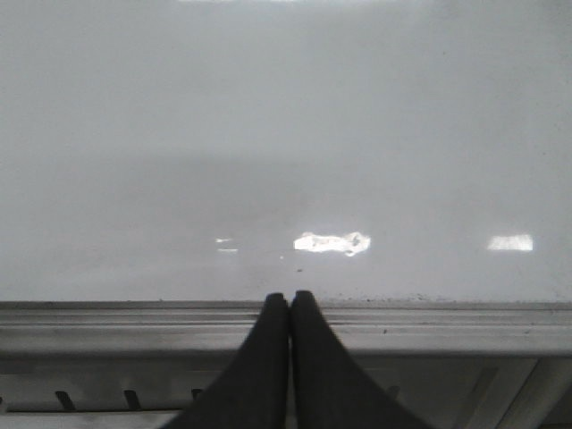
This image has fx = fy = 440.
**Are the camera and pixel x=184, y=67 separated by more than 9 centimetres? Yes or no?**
yes

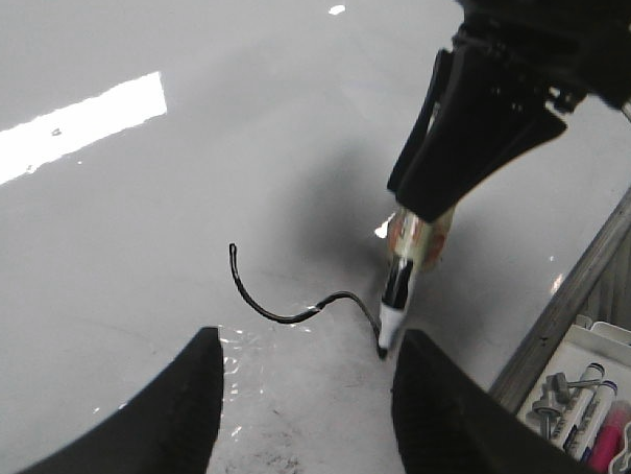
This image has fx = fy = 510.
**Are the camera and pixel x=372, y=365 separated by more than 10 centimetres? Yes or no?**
yes

